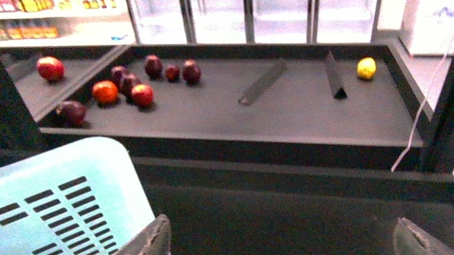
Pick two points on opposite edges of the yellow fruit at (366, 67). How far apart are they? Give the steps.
Physical size: about 8.7 cm
Opposite edges: (366, 57), (366, 80)
Apparent size = 80 - 57 = 23 px
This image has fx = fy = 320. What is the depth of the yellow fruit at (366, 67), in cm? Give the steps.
Distance from the camera = focal length * physical size / apparent size = 320 * 8.7 / 23 = 121.0 cm
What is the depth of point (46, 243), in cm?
33.8
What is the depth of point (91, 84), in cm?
118.8
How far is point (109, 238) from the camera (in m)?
0.366
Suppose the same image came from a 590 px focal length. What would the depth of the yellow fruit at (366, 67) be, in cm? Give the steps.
Distance from the camera = focal length * physical size / apparent size = 590 * 8.7 / 23 = 223.2 cm
